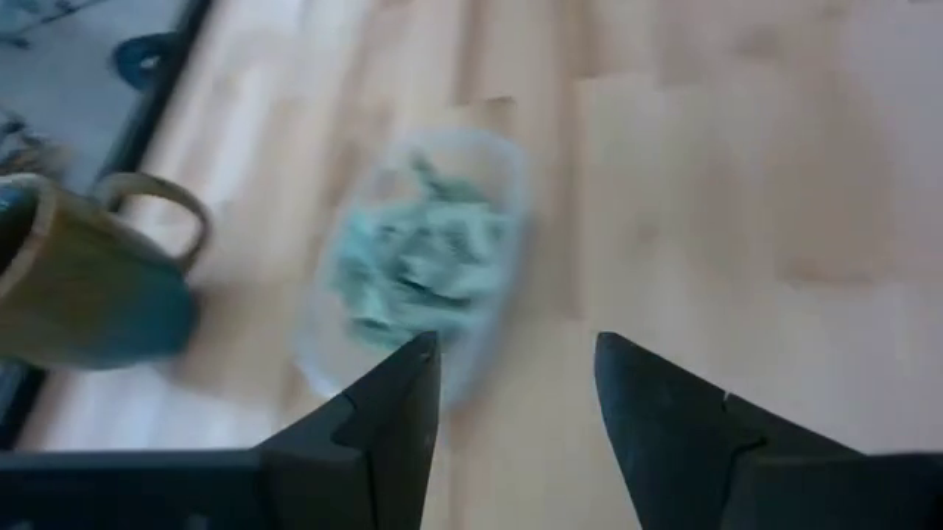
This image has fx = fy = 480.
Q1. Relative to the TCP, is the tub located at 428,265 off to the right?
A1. No.

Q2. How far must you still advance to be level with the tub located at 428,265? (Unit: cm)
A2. 11.6 cm in the pointing direction.

